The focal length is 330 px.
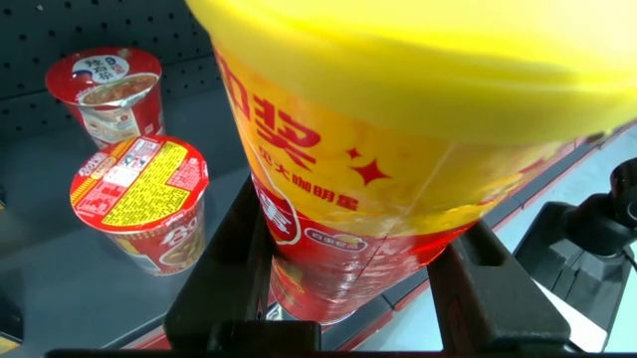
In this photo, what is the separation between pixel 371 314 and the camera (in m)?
1.080

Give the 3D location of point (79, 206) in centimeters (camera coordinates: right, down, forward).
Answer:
(-15.9, 1.6, 21.6)

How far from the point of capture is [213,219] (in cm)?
34.4

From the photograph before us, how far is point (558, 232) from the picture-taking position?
53.0cm

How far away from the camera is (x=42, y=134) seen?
1.245 feet

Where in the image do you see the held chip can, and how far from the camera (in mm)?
(378, 199), 54 mm

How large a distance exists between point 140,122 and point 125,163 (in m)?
0.089

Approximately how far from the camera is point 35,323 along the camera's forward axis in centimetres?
25.9

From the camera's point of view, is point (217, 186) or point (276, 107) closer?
point (276, 107)

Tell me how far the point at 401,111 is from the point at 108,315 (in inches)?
12.55

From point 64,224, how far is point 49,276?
5.4cm

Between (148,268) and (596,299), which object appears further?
(596,299)

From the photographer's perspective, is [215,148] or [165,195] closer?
[165,195]

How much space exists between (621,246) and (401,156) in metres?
0.636

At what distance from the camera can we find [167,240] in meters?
0.240

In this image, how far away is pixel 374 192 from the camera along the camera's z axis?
5.3 cm

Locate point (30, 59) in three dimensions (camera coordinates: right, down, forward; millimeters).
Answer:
(-294, -126, 331)

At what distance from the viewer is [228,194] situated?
368 mm
